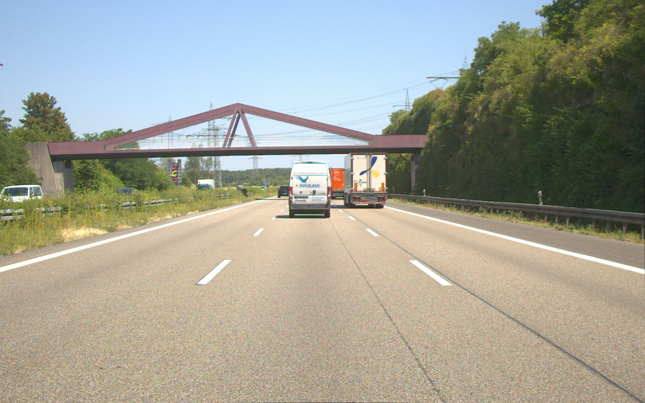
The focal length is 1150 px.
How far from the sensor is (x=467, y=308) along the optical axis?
14.4 meters

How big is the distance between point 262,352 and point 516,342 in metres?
2.56

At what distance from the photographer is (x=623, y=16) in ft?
188

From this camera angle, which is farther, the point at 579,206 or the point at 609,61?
the point at 609,61

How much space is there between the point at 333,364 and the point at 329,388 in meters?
1.19

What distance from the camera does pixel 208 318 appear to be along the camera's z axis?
13.0 meters

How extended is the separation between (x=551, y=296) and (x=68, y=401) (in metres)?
9.30

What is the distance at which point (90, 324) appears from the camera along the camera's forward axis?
12423mm

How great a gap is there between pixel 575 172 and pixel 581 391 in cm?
4693

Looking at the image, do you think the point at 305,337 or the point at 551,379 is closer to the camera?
the point at 551,379

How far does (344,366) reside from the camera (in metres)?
9.67

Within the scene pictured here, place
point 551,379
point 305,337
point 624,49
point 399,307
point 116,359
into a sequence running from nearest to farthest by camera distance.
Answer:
1. point 551,379
2. point 116,359
3. point 305,337
4. point 399,307
5. point 624,49

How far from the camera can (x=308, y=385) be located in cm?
872

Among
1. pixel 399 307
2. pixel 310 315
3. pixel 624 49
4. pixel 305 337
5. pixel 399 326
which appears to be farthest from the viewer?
pixel 624 49

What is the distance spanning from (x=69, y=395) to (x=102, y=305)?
20.4ft

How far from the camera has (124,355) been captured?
1015cm

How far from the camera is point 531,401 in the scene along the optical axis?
26.7ft

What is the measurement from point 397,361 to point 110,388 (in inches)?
105

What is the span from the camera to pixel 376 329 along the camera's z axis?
1231cm

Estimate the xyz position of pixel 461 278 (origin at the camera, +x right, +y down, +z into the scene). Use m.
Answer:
(2.32, 1.33, 18.87)

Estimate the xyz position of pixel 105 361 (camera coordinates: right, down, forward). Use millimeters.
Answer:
(-1840, 1392, 9845)

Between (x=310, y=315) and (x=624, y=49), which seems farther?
(x=624, y=49)

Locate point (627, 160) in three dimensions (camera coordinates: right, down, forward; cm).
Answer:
(1241, -149, 4650)
